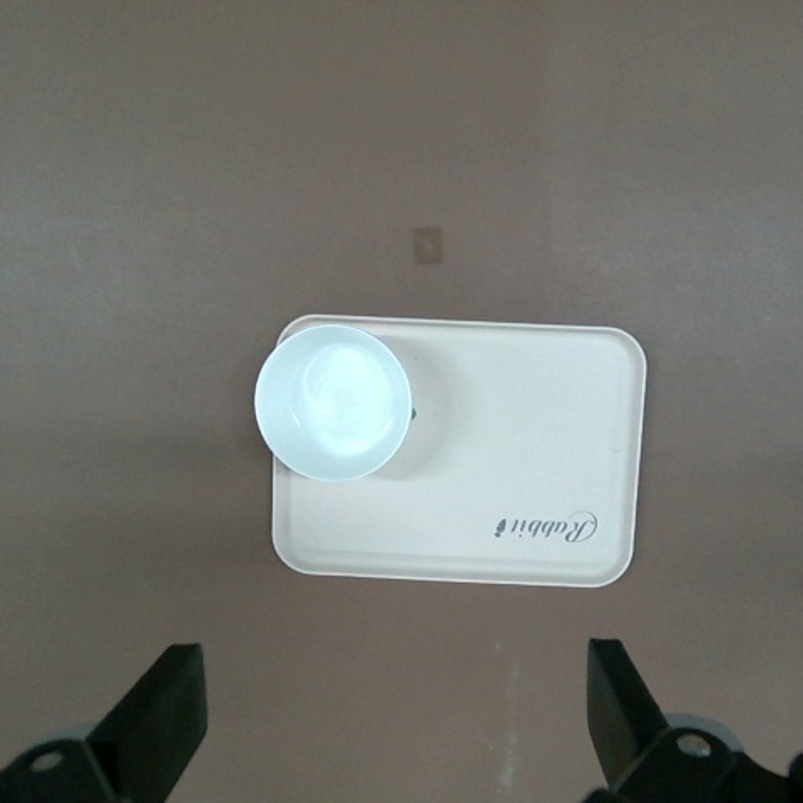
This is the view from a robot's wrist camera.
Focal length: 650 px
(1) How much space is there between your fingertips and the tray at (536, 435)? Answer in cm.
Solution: 39.4 cm
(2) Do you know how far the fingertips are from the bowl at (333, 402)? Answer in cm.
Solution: 38.1 cm
